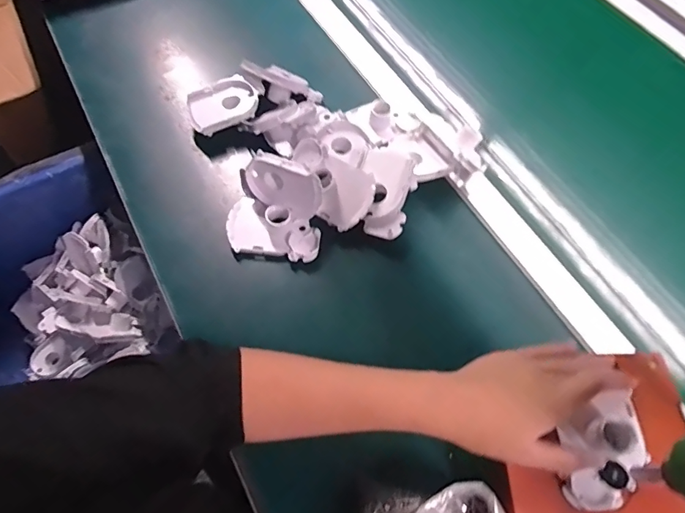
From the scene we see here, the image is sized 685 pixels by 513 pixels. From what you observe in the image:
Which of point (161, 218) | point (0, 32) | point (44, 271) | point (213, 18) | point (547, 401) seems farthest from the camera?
point (0, 32)

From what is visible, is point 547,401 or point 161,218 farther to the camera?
point 161,218

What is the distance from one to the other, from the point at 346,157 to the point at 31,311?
25.01 inches

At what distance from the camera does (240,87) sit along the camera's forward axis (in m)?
0.556

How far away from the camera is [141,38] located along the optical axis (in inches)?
25.73

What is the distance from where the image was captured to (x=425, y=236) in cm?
49.5

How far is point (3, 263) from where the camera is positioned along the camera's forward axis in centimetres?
75.0

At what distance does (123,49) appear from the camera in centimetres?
64.2

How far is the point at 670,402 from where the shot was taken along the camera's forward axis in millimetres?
359

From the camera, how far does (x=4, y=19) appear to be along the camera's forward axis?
3.447 feet

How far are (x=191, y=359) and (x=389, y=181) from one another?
0.276 metres

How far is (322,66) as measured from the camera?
2.462 feet

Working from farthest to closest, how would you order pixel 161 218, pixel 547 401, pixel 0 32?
pixel 0 32
pixel 161 218
pixel 547 401

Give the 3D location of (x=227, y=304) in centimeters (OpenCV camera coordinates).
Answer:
(-12.2, 5.1, 47.7)

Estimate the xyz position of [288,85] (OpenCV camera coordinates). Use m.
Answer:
(-0.068, -0.215, 0.562)

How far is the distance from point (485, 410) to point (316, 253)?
23.1 centimetres

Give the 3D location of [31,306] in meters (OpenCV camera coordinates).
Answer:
(-0.541, 0.087, 0.773)

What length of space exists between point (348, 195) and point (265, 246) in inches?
4.14

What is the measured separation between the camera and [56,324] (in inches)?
27.90

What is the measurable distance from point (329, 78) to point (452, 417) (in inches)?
23.50

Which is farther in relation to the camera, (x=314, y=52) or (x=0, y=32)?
(x=0, y=32)

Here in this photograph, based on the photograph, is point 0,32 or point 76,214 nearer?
point 76,214

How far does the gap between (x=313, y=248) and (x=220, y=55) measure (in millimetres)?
403
